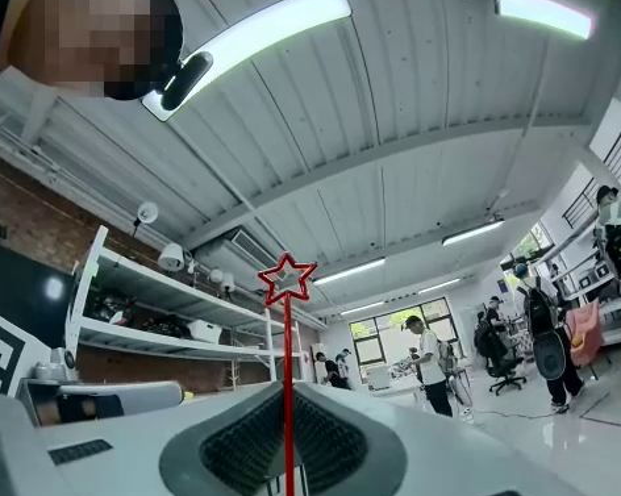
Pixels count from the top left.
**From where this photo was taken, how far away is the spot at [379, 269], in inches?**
About 169.5 inches from the camera.

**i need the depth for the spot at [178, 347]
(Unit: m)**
Maybe 1.263 meters.

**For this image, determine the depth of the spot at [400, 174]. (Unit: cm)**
Approximately 231.7 centimeters.

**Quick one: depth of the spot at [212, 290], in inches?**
Depth: 103.9 inches.

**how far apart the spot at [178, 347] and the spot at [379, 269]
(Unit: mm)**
Close to 4011 millimeters.

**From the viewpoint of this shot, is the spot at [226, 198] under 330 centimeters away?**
yes

